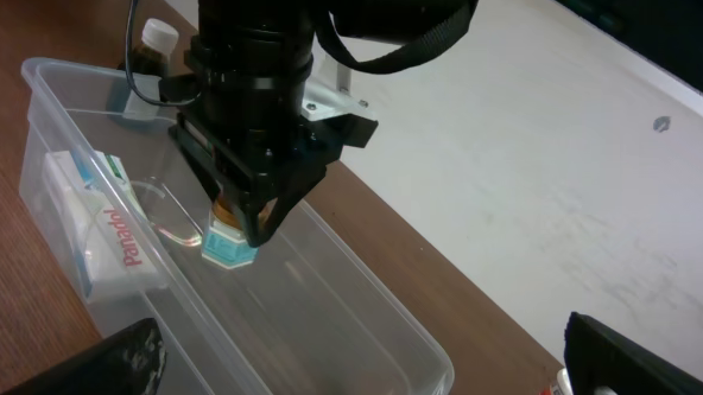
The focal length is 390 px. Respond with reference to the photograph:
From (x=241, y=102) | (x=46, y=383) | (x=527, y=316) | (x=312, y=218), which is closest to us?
(x=46, y=383)

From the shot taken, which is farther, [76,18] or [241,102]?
[76,18]

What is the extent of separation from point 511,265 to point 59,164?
57.8 cm

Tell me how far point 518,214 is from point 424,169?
0.530 feet

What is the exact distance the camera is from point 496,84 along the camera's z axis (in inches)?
22.66

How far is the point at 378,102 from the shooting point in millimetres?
666

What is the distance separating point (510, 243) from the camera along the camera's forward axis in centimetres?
59.7

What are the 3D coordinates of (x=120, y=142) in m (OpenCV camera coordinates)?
(-0.196, -0.046, 0.324)

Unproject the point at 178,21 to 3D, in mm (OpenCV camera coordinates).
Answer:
(-358, -365, 795)

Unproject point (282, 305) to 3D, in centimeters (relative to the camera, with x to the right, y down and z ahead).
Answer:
(-5.8, 9.1, 32.4)

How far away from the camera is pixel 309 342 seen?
0.311 m

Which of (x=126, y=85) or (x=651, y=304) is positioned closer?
(x=126, y=85)

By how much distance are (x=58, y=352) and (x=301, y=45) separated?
22.0 cm

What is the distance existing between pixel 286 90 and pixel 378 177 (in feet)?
1.615

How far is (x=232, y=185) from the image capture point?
0.208 m

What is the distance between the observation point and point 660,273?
519 millimetres

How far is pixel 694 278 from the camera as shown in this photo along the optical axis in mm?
506

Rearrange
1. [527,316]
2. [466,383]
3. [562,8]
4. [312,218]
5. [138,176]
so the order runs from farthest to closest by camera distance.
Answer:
[527,316]
[562,8]
[466,383]
[138,176]
[312,218]

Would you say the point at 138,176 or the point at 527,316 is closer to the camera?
the point at 138,176

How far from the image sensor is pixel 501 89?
57.3 cm

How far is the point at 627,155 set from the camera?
1.695ft

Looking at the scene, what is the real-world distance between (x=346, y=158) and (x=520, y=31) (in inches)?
13.48

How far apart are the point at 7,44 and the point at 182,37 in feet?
1.203
